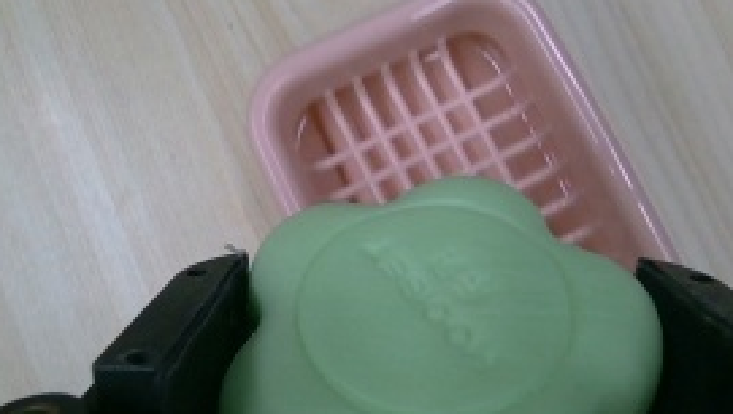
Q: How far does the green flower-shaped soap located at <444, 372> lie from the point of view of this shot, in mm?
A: 66 mm
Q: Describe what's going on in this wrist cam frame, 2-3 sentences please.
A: A green, flower-shaped object that looks like a bar of soap sits between two black gripper fingers. Behind it is a pink tray with a grid pattern inside, resting on a pale wood-grain surface.
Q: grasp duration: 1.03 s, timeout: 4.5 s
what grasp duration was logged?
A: 1.03 s
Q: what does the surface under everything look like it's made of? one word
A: Wood
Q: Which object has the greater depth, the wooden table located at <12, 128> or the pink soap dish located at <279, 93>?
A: the wooden table
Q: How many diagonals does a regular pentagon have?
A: A regular pentagon has five diagonals.
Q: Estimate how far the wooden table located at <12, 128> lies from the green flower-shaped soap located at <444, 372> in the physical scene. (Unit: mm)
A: 180 mm
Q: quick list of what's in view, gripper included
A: Green soap, pink soap dish, black gripper fingers
